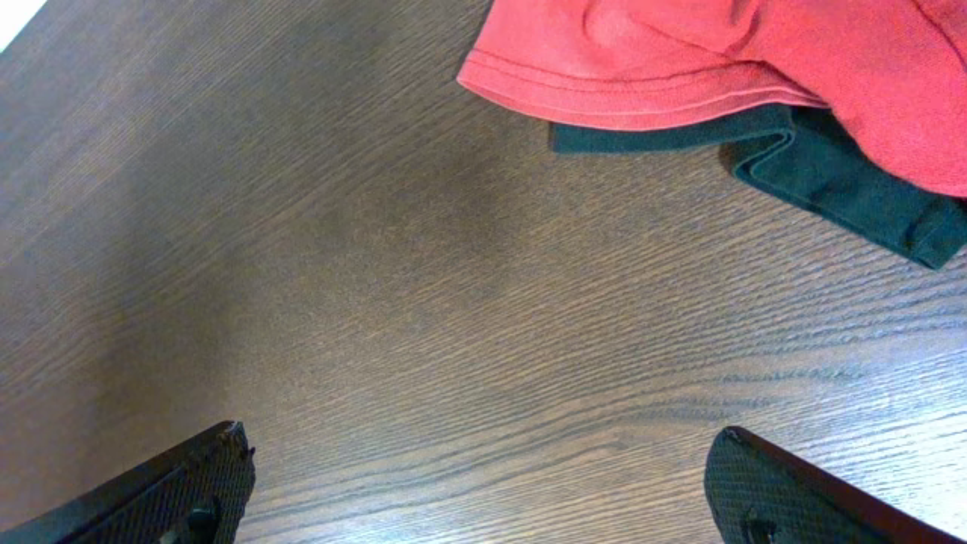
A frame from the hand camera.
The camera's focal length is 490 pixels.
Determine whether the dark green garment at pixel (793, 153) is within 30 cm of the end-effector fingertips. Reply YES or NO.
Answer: YES.
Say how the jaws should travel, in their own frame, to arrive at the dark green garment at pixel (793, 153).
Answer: Right: 12.1 cm, up: 3.4 cm and forward: 11.9 cm.
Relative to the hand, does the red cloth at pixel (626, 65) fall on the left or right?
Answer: Right.
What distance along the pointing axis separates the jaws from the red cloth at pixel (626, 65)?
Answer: 15.5 cm.
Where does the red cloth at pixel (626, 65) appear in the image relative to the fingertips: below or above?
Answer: Above.
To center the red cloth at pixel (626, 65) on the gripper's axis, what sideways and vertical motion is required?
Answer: Right: 6.2 cm and up: 6.4 cm.
